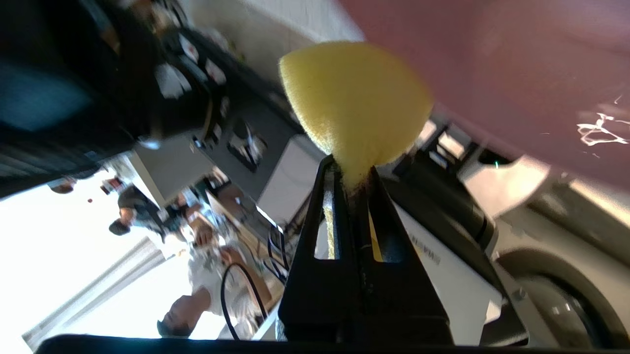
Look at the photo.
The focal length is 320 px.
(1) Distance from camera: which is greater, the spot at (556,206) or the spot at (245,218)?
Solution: the spot at (245,218)
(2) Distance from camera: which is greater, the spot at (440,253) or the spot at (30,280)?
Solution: the spot at (30,280)
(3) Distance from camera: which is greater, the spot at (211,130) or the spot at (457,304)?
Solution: the spot at (211,130)
